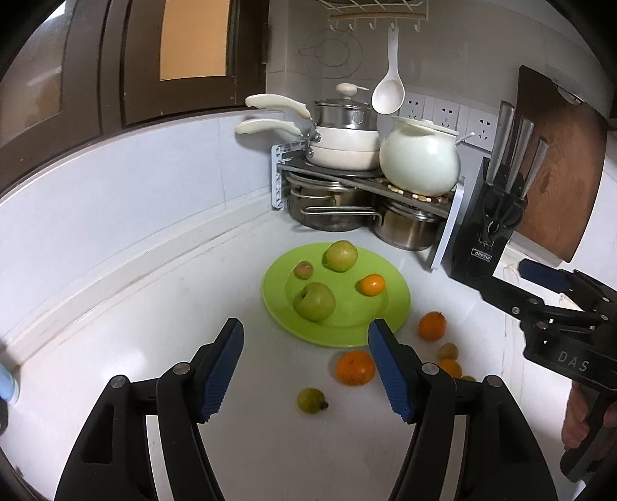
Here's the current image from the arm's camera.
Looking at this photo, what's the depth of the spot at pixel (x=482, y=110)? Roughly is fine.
0.33 m

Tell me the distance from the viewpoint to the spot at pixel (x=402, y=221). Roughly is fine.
0.43 m

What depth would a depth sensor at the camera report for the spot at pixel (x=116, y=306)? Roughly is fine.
0.30 m

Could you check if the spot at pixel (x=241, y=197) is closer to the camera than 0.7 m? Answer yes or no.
yes

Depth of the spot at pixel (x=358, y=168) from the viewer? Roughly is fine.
0.44 m

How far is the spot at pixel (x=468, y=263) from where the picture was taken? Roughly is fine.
0.36 m

